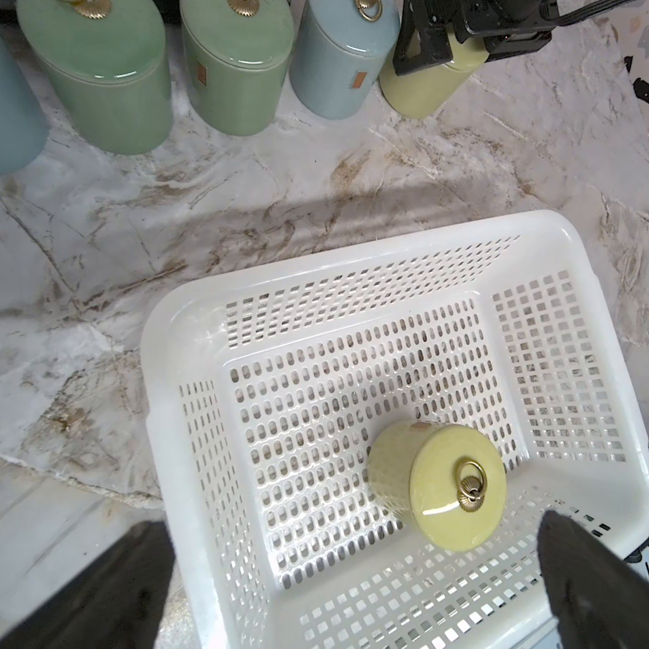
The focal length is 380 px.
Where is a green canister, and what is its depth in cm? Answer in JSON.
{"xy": [89, 16], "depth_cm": 22.9}
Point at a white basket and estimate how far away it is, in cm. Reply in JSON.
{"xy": [455, 324], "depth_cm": 39.6}
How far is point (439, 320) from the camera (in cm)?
38.7
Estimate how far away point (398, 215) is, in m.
0.40
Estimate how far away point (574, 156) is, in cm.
50.4
